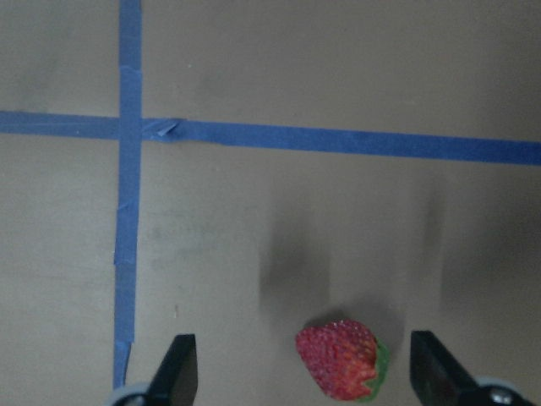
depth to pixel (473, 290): 7.0 inches.
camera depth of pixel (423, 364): 5.4 inches.
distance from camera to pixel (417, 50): 6.5 inches.
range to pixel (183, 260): 7.2 inches.
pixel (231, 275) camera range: 7.2 inches.
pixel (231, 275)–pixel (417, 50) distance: 5.0 inches.
